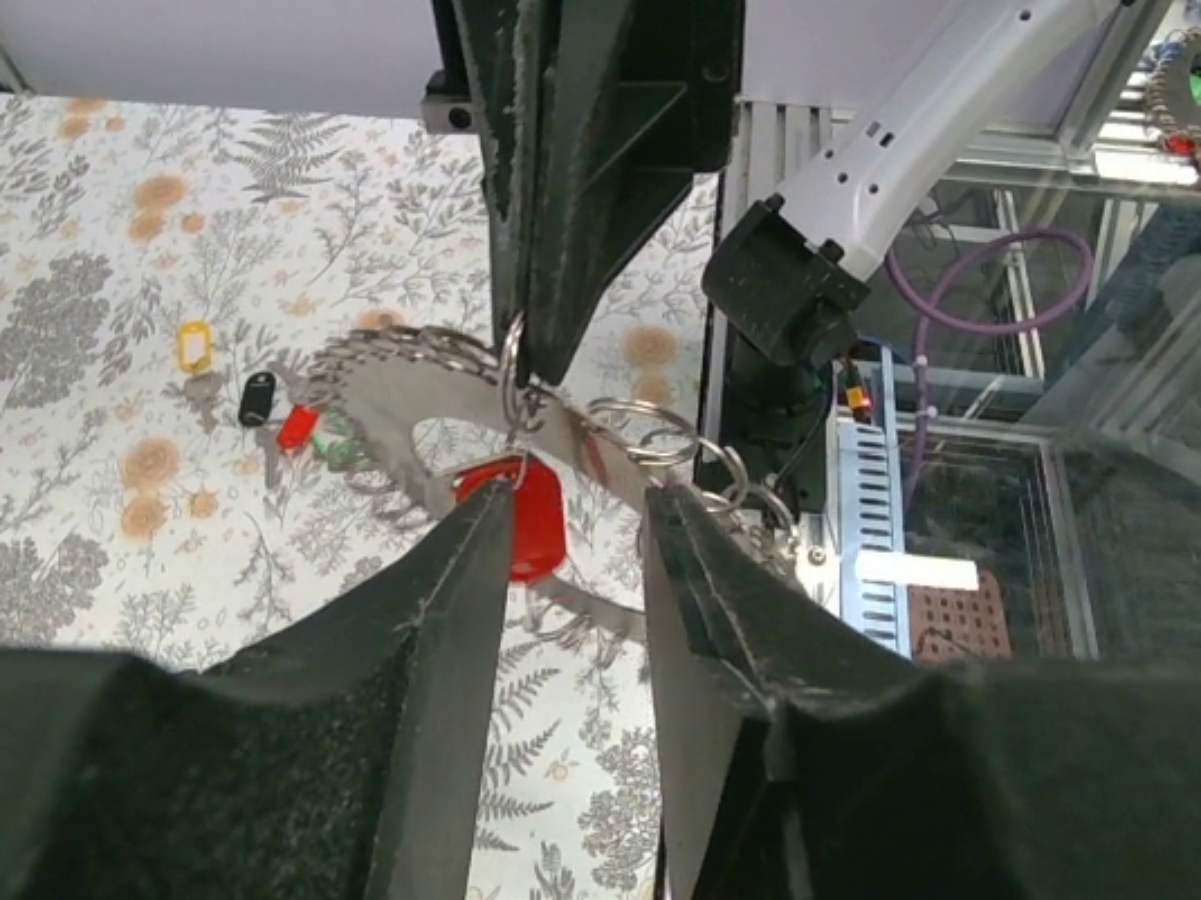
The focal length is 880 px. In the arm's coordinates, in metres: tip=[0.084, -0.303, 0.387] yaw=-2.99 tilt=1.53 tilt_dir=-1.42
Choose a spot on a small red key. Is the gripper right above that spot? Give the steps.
Small red key: at (539, 533)
Going straight down, the gripper lands at: (589, 874)
Offset right in the image ≈ -0.007 m
Offset up in the image ≈ 0.010 m
Image right, in the arm's axes = (cos(yaw), sin(yaw)) = (cos(-2.99), sin(-2.99)) = (-0.989, -0.151)
Image up, in the arm's axes = (-sin(yaw), cos(yaw)) = (0.151, -0.989)
Move = offset right * image right + offset up * image up = -0.007 * (-0.989, -0.151) + 0.010 * (0.151, -0.989) = (0.008, -0.009) m
New position = tip + move = (0.084, -0.303) + (0.008, -0.009) = (0.092, -0.312) m
Length of the move = sqrt(0.008^2 + (-0.009)^2) = 0.012 m
Lined up (within 0.02 m)? 0.012 < 0.02, so yes
